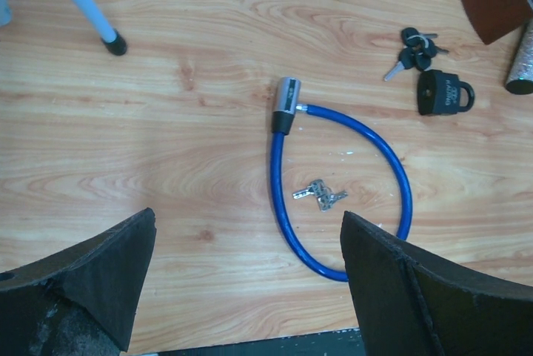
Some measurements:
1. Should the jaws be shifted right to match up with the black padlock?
Yes
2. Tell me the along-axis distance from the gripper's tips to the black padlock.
26.0 cm
